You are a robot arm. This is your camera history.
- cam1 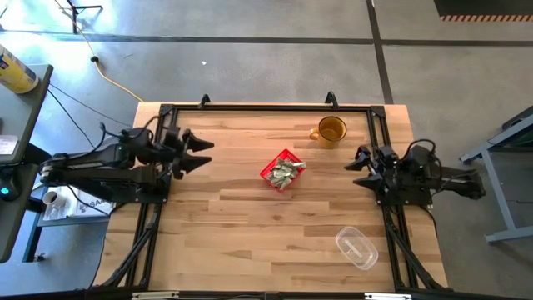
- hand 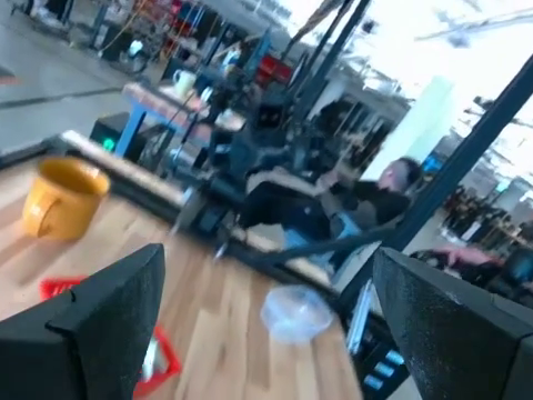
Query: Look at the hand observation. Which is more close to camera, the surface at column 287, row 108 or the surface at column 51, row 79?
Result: surface at column 287, row 108
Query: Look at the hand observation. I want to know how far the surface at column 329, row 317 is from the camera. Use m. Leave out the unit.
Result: 0.70
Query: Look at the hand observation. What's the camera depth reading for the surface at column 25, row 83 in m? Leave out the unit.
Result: 3.09
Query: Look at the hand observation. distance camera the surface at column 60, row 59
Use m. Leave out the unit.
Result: 4.02
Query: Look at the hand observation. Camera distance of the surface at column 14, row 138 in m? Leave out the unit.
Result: 2.32
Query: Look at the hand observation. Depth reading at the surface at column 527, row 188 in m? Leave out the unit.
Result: 3.89
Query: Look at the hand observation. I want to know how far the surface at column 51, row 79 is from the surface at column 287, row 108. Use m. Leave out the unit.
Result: 3.76
